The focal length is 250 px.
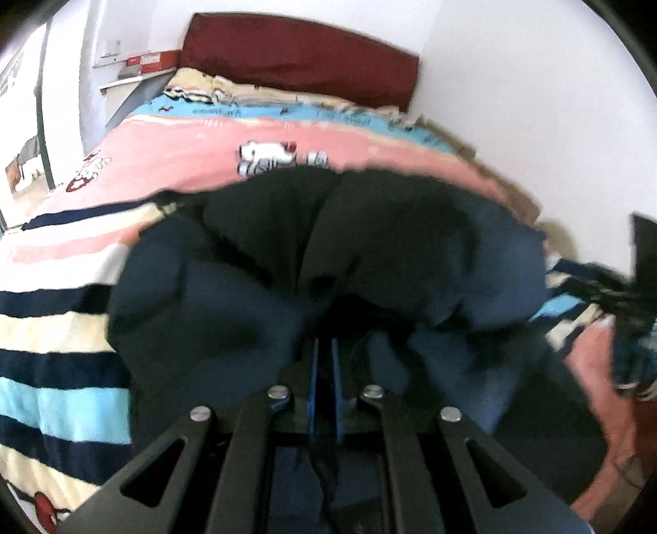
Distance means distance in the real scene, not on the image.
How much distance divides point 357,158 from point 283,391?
694mm

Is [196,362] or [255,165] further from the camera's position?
[255,165]

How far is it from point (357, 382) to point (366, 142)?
0.90 meters

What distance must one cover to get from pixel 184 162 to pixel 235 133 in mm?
246

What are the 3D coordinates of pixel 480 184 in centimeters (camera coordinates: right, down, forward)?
(64.6, -38.6, 84.9)

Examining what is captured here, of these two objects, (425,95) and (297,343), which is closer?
(297,343)

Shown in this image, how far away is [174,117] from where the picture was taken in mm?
618

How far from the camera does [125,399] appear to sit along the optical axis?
13.9cm

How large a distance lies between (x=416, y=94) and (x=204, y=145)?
1.52 meters

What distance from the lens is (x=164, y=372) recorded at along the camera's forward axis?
4.14 inches

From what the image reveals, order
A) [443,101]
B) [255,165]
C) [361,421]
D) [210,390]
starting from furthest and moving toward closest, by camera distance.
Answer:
[443,101], [255,165], [210,390], [361,421]

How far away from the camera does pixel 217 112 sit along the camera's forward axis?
0.72m

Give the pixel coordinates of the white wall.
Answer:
(534, 103)

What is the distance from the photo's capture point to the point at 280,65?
1012 millimetres

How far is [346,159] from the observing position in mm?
621

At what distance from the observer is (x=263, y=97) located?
0.97 meters

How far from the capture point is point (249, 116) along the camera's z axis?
28.77 inches

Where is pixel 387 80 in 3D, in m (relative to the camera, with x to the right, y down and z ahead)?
(0.394, -1.252, 1.201)
